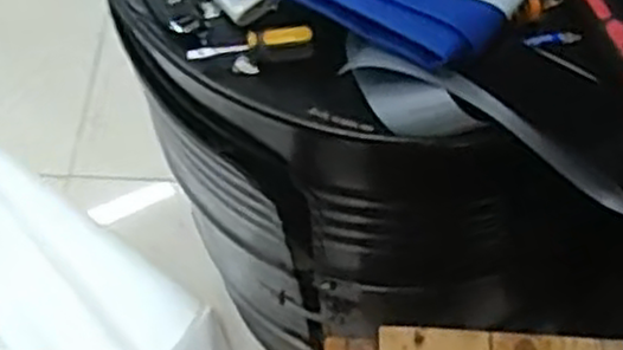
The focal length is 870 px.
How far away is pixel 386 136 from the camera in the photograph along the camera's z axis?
0.62 meters

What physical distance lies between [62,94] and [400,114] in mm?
1271

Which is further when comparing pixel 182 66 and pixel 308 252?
pixel 308 252

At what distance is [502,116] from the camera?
59.0 centimetres

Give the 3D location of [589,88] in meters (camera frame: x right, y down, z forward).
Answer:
(0.203, -0.064, 0.617)

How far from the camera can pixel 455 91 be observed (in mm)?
588

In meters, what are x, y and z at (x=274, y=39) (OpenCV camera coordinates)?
(-0.027, -0.101, 0.640)

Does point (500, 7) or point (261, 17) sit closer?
point (500, 7)

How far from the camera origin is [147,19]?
2.160 feet

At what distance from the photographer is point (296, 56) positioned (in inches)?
25.32

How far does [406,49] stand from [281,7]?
135 millimetres

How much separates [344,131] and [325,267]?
11.81 inches

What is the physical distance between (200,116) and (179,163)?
10.9 cm

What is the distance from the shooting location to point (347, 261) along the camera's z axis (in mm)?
889

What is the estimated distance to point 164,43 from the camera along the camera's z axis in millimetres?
656

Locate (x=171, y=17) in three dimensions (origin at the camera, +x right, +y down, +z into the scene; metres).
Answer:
(-0.107, -0.121, 0.667)

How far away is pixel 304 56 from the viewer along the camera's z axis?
2.107 feet

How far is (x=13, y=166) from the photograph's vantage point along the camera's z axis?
172.8 cm

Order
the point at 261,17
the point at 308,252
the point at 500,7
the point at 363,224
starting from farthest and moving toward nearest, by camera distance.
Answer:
the point at 308,252, the point at 363,224, the point at 261,17, the point at 500,7

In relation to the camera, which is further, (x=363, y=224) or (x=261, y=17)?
(x=363, y=224)

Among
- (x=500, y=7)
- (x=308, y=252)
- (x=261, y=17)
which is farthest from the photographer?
(x=308, y=252)

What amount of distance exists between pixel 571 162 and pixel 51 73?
135.7 centimetres

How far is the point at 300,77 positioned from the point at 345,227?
18.4 cm
